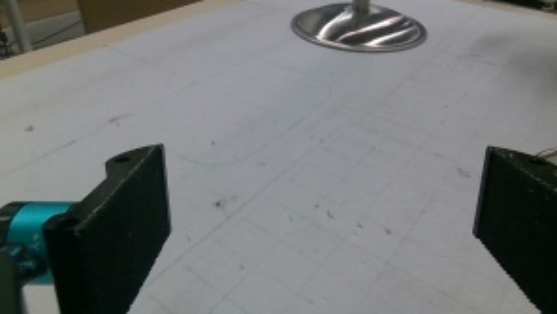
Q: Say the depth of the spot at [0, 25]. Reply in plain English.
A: 201.5 cm.
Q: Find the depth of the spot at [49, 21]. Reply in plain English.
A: Estimated at 233.9 cm.
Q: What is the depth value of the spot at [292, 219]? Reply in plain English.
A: Somewhere near 21.4 cm.
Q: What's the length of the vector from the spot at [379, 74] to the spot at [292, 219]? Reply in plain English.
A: approx 19.6 cm
